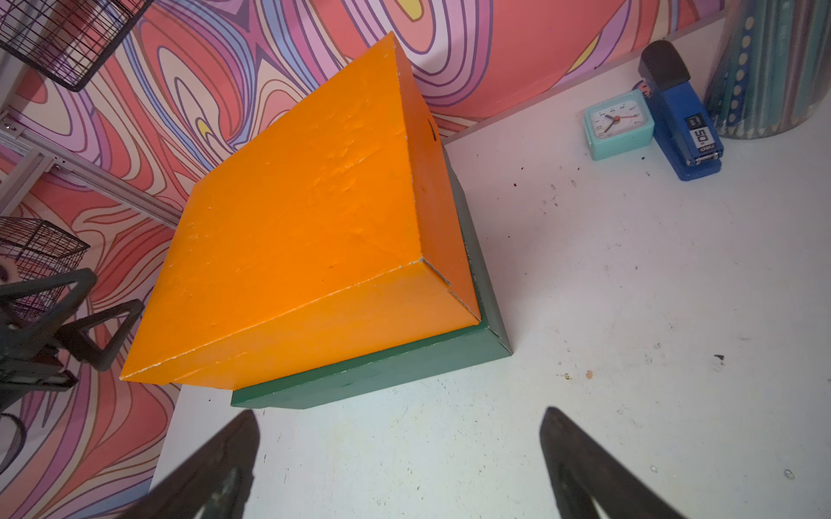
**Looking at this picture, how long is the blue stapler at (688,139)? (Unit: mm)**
161

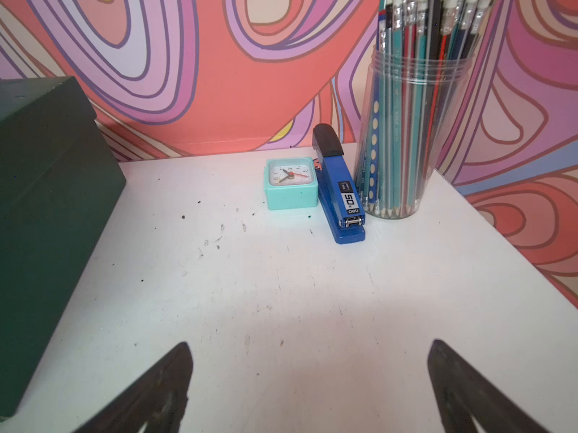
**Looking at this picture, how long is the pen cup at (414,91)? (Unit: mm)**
151

